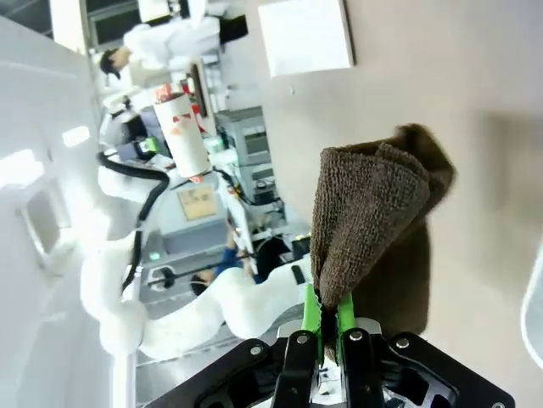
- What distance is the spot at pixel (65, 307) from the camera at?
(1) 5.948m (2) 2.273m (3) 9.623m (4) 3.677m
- (2) 2.273m
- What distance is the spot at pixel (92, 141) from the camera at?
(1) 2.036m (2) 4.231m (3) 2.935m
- (2) 4.231m
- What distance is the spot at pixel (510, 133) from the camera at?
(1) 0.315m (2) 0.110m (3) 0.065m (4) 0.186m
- (4) 0.186m
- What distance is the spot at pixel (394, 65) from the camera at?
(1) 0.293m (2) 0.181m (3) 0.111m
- (1) 0.293m
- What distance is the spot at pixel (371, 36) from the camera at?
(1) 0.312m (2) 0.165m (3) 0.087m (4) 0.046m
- (1) 0.312m
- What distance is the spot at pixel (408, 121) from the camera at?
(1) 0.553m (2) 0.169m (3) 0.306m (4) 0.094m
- (3) 0.306m
